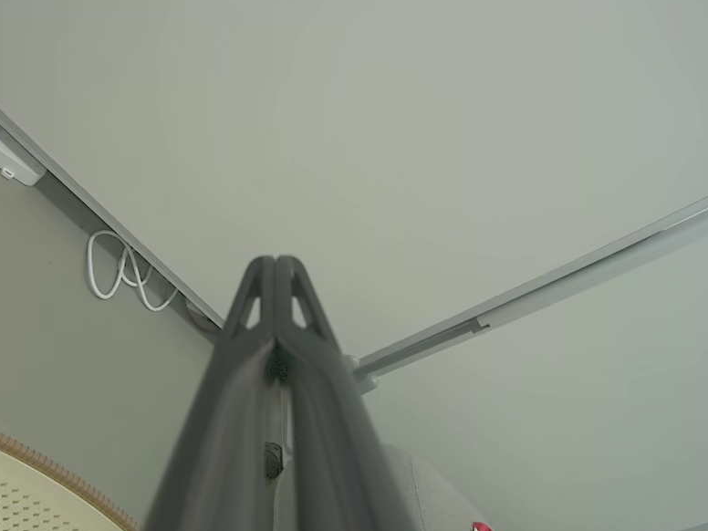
Is it the spot at x=675, y=46 or the spot at x=110, y=5 that's farther from the camera?
=> The spot at x=675, y=46
how far away is the spot at x=137, y=404 from the camera in this shot
Roughly is fine. Say it as you would aloud.
=> Six hundred eighty-six millimetres
So how far away from us is the spot at x=4, y=74 in this picture? Roughly is fine. Say it as you would aloud.
=> Five hundred sixty-six millimetres
Checking: how far is the spot at x=576, y=501 from my camera right now? Roughly is fine. Say it as you would aloud.
=> One thousand three hundred sixty-seven millimetres
Can you measure the spot at x=303, y=161 to the spot at x=131, y=35? Roughly is fine. Say it as you would aloud.
=> Three hundred seven millimetres
If you measured straight from the spot at x=675, y=46 to the spot at x=4, y=74 with a ruler, what would you get? Roughly is fine. Say it as you would aloud.
=> Nine hundred seventy millimetres
Camera-to-spot at x=303, y=161 range? Roughly is fine. Say it as you would aloud.
=> Seven hundred millimetres
How far does the spot at x=131, y=35 lie from the point of view of this shot? Roughly is fine. Say it as you would aloud.
=> Five hundred sixty-three millimetres
